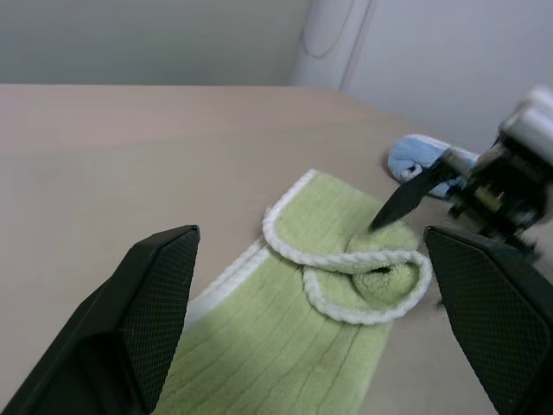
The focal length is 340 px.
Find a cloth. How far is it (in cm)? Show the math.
Location: (273, 341)
Opposite edges: (216, 279), (375, 368)
Span in the image = √((375 - 216)² + (368 - 279)²) = 182 px
True span ≈ 11.5 cm
Distance from the camera = focal length × true span / span in the image = 340 × 11.5 / 182 = 21.5 cm
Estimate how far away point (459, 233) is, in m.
0.092
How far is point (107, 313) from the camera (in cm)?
5.9
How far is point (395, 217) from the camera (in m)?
0.268
